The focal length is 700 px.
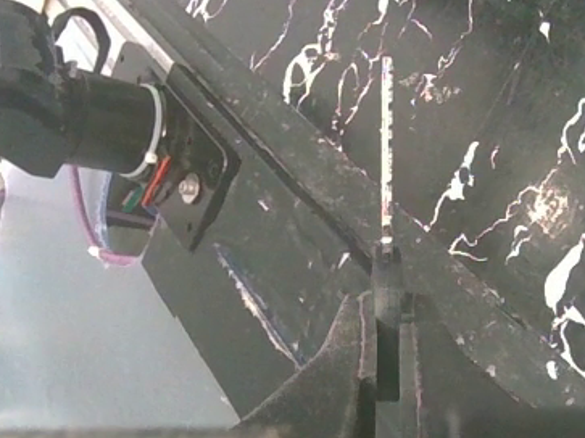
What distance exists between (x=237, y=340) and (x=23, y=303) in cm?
35.7

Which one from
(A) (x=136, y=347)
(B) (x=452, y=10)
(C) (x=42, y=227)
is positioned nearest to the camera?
(B) (x=452, y=10)

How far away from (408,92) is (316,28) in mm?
86

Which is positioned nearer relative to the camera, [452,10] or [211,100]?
[452,10]

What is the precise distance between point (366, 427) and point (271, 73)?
34.8 centimetres

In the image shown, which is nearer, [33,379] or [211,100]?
[211,100]

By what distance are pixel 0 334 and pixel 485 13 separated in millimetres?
600

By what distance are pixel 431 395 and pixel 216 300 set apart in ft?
1.124

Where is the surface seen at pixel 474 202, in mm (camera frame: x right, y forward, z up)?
(75, 279, 7)

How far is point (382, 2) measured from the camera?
338mm

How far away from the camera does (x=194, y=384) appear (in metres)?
0.432

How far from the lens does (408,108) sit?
0.316m

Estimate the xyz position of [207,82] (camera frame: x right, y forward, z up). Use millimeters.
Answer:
(-53, 466, 88)

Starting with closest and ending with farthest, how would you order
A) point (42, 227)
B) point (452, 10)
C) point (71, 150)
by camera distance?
point (452, 10) → point (71, 150) → point (42, 227)

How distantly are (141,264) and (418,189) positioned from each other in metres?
0.259

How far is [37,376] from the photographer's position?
2.084 feet

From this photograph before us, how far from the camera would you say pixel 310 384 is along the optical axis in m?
0.094

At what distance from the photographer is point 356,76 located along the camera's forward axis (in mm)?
348

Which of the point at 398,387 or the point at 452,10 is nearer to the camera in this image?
the point at 398,387

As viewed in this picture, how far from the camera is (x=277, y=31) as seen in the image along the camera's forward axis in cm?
40.8

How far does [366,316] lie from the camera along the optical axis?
124 mm

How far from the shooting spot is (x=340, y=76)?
0.358 m

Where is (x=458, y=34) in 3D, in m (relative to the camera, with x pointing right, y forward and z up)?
(0.072, 0.296, 0.080)
